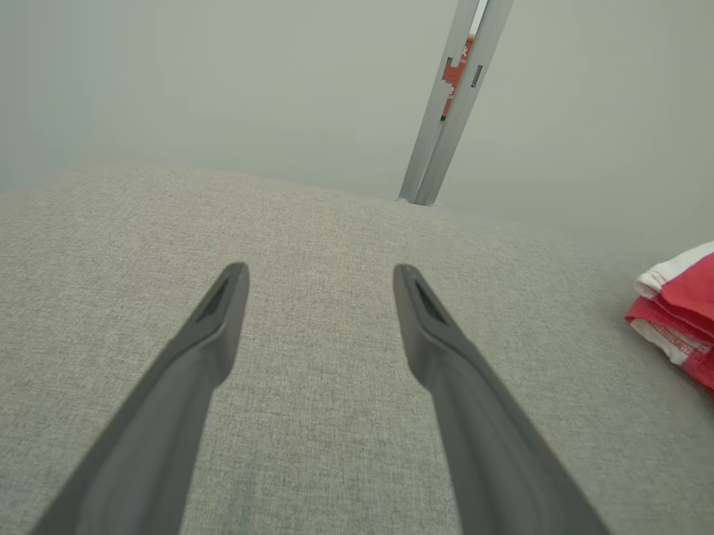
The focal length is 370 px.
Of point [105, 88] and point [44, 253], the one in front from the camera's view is point [44, 253].
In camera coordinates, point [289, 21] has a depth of 56 centimeters.
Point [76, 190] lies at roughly 31 centimeters from the camera.
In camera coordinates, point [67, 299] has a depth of 20 centimeters.
